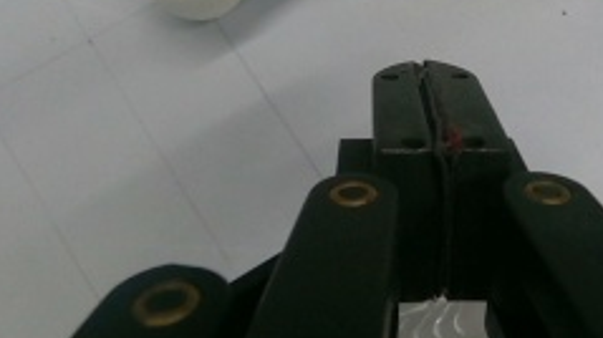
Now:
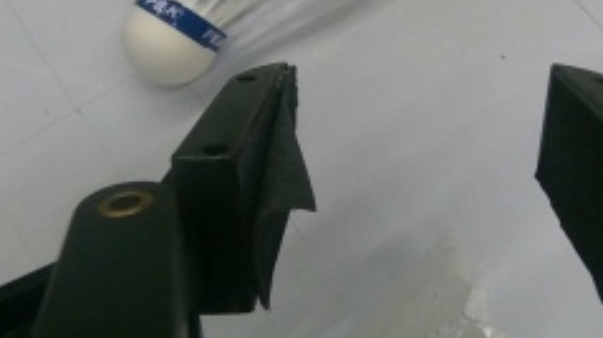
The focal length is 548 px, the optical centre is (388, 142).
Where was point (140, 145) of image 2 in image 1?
[160, 85]
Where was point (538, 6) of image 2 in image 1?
out of view
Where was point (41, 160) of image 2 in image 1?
[49, 95]
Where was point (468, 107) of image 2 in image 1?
[521, 67]
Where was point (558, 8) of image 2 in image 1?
out of view
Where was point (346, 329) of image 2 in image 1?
hidden
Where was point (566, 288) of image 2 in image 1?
out of view
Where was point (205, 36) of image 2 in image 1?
out of view
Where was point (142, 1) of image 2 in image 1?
out of view
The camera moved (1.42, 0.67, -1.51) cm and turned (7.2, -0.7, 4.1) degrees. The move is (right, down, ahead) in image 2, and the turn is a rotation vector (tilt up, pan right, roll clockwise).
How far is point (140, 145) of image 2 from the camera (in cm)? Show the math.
Match in image 1: (160, 85)
Lens distortion: small
With the camera's turn undone = (160, 85) rotated by (-7.2, 0.7, -4.1) degrees = (168, 170)
Shift in x = 168 - 140 = 28 px
Pixels from centre = 168 - 388 = -220 px
Depth = (focal length · move right - pixels from centre · move ahead) / shift = (548 · 1.42 - (-220) · (-1.51)) / 28 = (778.16 - 332.2) / 28 = 445.96 / 28 = 15.9 cm
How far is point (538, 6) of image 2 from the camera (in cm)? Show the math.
Match in image 1: out of view, so can't triangulate
Depth by eye ≈ 18.7 cm
